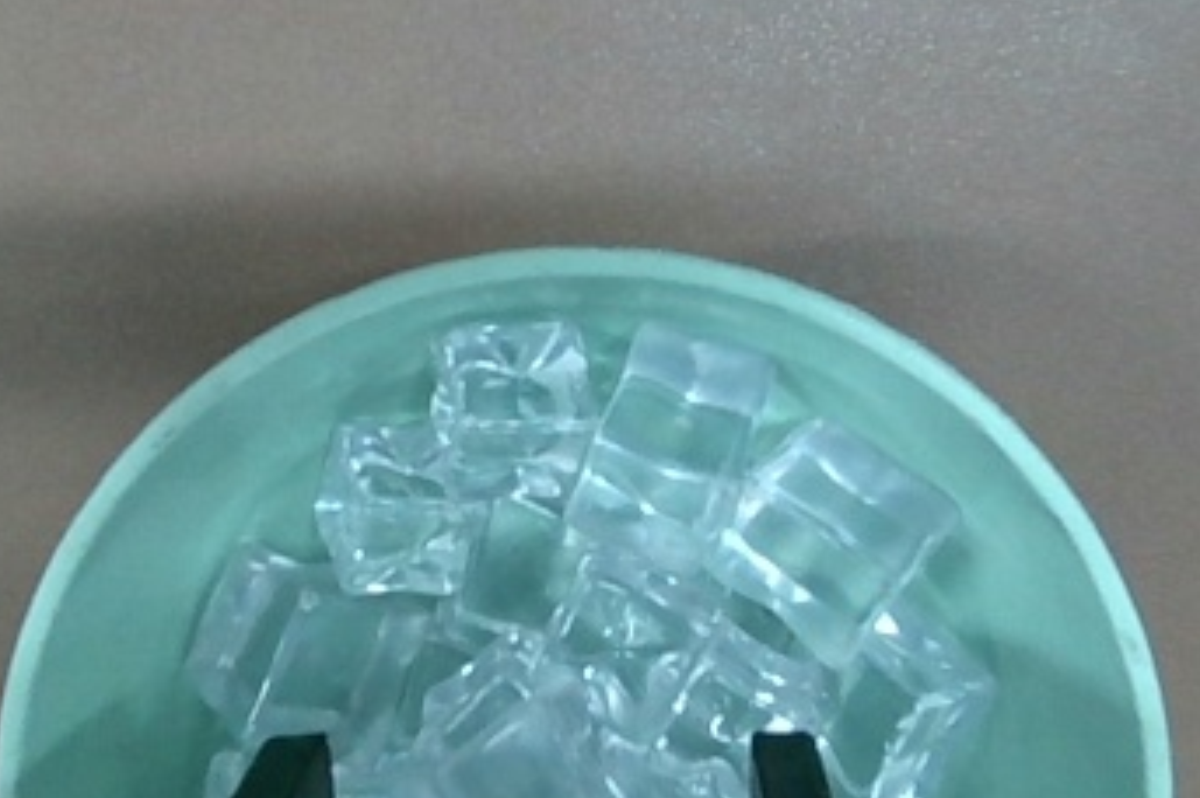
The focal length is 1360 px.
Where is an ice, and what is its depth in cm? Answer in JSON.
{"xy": [834, 530], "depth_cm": 17.3}
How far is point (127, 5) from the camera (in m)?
0.192
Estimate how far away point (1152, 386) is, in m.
0.198
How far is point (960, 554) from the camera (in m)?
0.169
